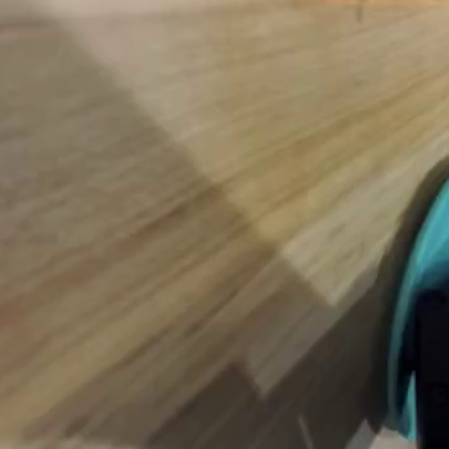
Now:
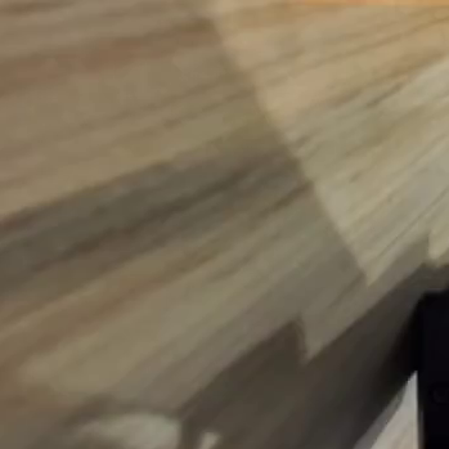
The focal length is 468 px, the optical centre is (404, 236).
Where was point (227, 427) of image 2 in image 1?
out of view
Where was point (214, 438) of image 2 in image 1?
out of view
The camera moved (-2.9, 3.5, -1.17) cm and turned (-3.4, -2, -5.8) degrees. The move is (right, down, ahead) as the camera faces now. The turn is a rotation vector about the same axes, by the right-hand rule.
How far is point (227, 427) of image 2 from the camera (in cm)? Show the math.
Same point in image 1: out of view, so can't triangulate
Estimated depth ≈ 8.8 cm
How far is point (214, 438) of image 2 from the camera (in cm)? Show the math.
Same point in image 1: out of view, so can't triangulate
Estimated depth ≈ 8.6 cm
